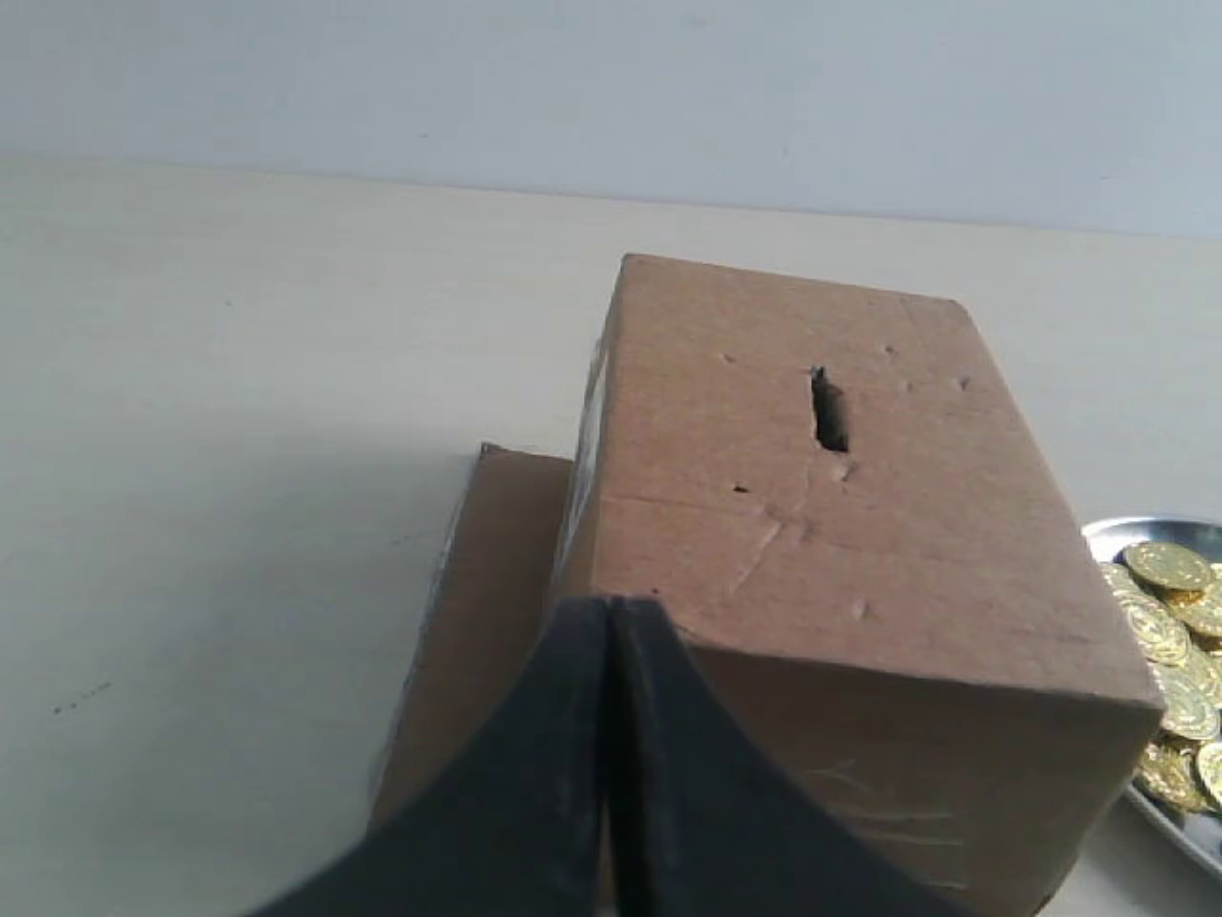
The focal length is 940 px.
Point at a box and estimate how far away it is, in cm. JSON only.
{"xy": [841, 554], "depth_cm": 23.8}
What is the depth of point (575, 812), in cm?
7.1
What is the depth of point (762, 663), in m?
0.21
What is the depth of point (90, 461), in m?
0.40
